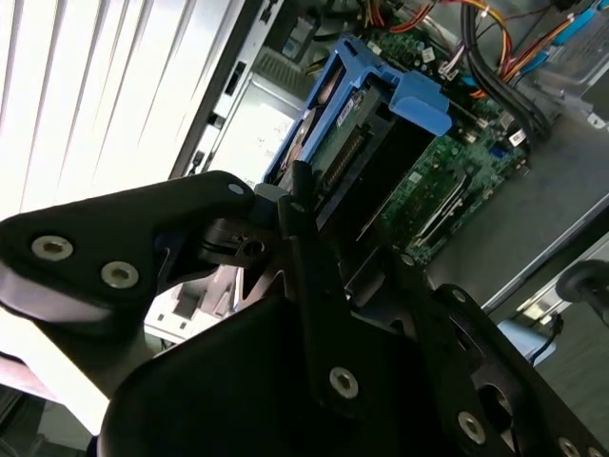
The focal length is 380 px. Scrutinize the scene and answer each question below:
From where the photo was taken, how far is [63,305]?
0.064 metres

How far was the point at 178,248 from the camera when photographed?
0.097 meters

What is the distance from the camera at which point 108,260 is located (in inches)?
2.79

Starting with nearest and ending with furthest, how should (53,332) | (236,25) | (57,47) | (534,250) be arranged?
(53,332) < (236,25) < (534,250) < (57,47)

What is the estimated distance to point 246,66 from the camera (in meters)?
0.270

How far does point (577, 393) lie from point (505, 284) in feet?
7.805

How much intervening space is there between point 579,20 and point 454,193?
185 millimetres

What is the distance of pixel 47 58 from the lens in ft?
1.386

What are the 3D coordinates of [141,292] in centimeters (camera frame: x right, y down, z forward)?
(-3.0, 1.2, 6.8)

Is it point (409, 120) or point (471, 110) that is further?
point (471, 110)

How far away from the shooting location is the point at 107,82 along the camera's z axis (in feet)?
1.432

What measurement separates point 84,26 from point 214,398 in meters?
0.480

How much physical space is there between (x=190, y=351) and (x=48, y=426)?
263.1 cm

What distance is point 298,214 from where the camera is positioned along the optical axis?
4.37 inches

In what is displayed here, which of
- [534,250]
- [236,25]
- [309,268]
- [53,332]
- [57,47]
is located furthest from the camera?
[57,47]

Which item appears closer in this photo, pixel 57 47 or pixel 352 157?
pixel 352 157

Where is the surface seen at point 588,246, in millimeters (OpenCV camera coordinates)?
(260, 18, 340)

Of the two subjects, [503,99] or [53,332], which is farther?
[503,99]

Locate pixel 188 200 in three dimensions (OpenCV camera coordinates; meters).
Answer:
(-0.029, -0.007, 0.096)

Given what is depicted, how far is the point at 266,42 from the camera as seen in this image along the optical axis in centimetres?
26.9

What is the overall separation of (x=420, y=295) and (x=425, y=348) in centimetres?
2.2

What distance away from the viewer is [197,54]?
420 millimetres

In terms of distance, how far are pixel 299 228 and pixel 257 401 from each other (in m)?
0.051
